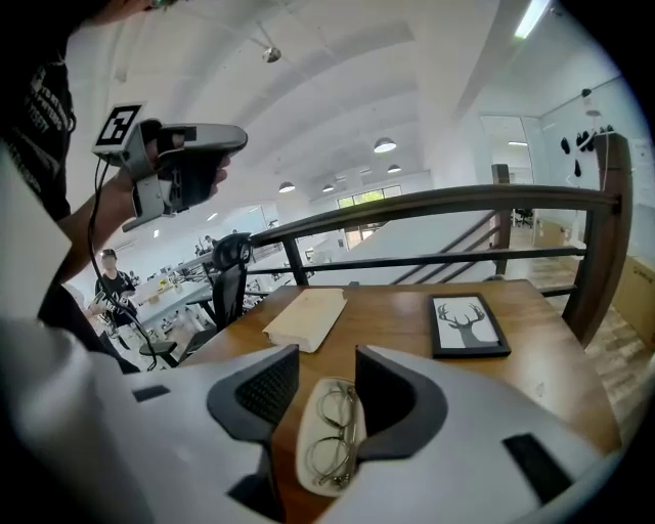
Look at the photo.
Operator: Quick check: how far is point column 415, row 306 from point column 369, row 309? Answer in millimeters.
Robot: roughly 121 mm
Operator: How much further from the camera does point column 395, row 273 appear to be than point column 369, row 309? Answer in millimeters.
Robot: roughly 1598 mm
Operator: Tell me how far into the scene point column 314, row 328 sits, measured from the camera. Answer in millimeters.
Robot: roughly 331 mm
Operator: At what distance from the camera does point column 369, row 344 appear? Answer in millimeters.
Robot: roughly 303 mm
